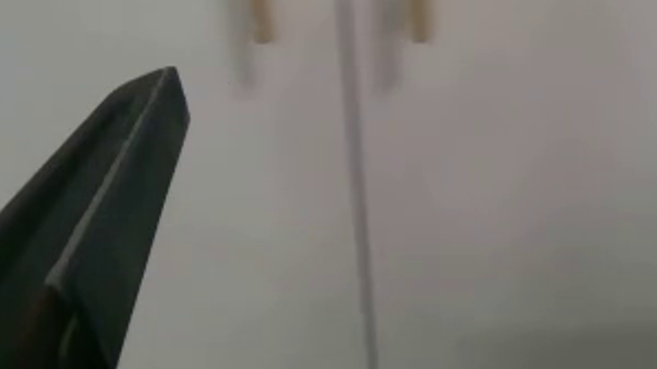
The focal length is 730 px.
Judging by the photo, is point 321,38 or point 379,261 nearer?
point 321,38

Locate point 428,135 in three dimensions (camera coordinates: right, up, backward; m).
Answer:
(0.059, 0.029, -0.424)

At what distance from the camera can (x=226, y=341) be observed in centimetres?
57.0

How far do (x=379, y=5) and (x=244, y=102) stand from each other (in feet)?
0.328

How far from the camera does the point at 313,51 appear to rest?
1.287 feet

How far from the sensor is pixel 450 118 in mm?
414

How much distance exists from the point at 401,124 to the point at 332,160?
50 mm

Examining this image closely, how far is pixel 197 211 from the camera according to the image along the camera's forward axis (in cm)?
47.9

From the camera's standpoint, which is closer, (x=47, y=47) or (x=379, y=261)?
(x=47, y=47)

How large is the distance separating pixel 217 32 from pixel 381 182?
0.137m

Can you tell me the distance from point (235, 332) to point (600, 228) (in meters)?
0.277

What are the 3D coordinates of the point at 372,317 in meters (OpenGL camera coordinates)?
(0.033, -0.097, -0.541)

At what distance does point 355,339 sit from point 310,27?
268 millimetres

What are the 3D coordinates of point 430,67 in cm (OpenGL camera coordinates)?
(5.6, 6.5, -39.2)

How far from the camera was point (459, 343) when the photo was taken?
55.5 centimetres

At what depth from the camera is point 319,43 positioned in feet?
1.274

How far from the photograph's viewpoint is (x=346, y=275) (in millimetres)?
511

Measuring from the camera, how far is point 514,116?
0.409 meters

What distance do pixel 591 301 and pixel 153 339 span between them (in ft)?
1.069

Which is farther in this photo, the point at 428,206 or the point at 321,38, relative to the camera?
the point at 428,206

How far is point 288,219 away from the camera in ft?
1.574
